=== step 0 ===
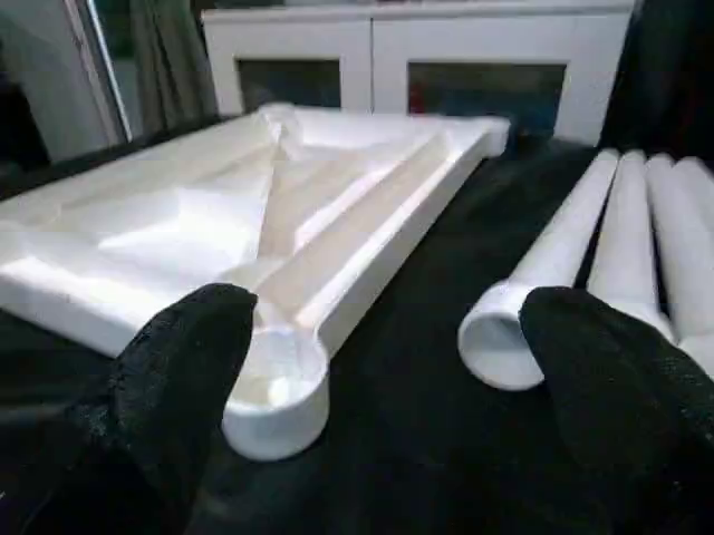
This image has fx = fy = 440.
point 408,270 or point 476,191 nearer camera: Point 408,270.
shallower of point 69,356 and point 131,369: Point 131,369.
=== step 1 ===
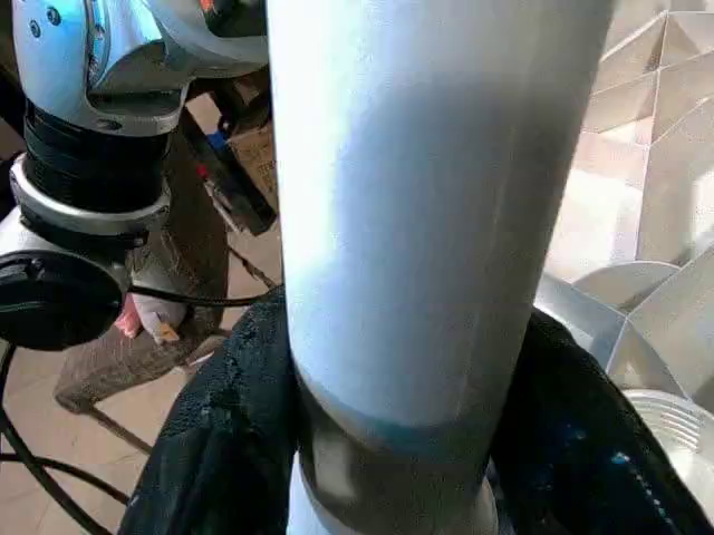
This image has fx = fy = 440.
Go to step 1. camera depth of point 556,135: 51mm.
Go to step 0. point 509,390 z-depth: 219mm.
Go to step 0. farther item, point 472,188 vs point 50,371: Point 472,188.
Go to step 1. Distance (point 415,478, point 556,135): 61mm.
